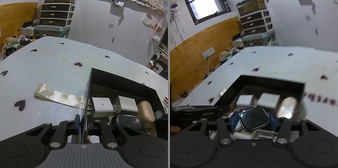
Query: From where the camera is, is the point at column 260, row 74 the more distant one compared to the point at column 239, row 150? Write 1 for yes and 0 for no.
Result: 1
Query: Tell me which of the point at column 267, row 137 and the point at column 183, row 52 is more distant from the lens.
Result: The point at column 183, row 52.
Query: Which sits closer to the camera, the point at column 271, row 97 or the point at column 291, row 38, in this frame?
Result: The point at column 271, row 97.
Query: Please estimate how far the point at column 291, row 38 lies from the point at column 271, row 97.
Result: Approx. 43.6 inches.
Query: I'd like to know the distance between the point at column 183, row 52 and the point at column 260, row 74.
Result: Approx. 38.6 inches.
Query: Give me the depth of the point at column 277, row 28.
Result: Approx. 42.5 inches.
